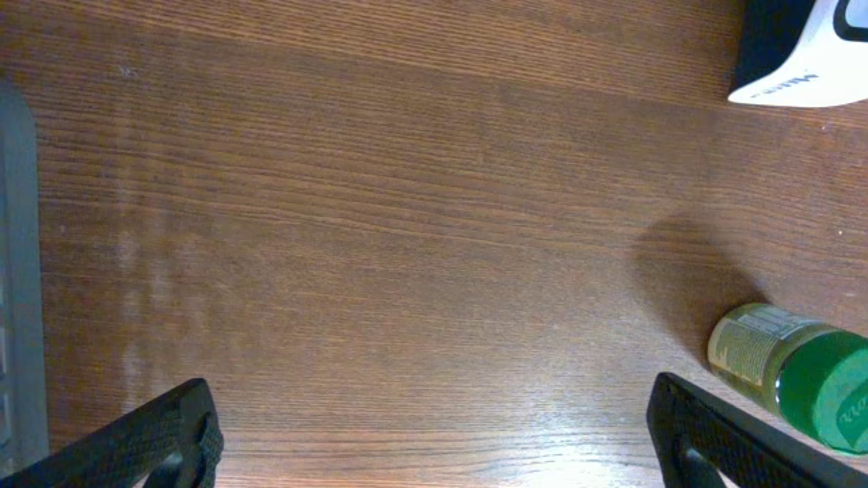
- Project the fingertip-to-green-lidded jar vector onto the approach axis: how long is it?
- 0.134 meters
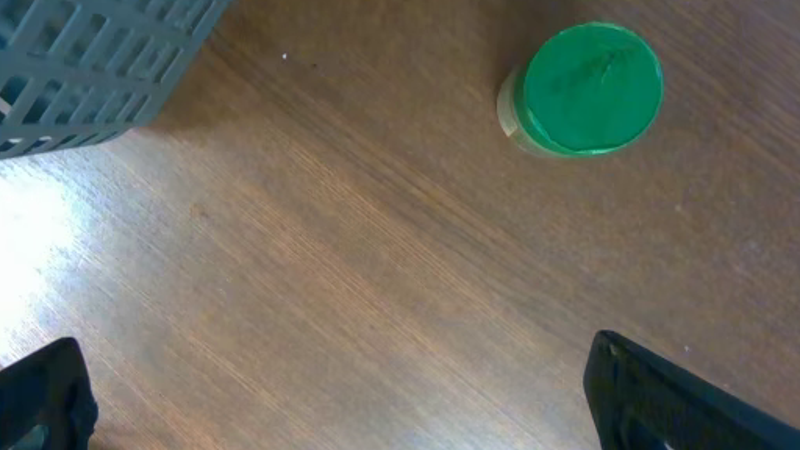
- Project the fingertip-to-green-lidded jar vector onto the approach axis: how long is it?
- 0.175 meters
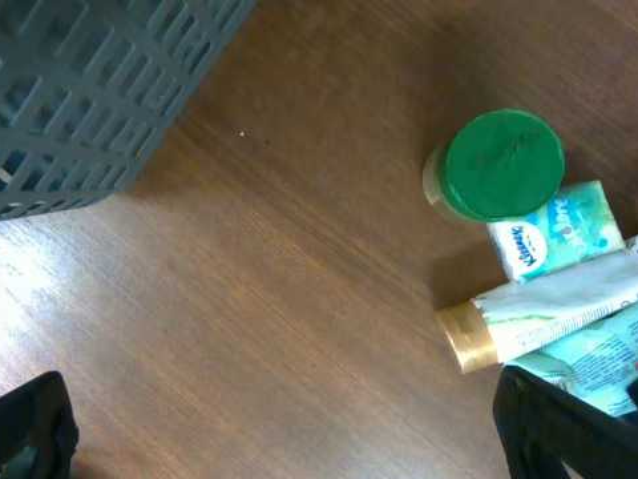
- Project the fingertip-to-gray basket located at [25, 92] vector onto the approach axis: how long is it?
- 0.125 meters
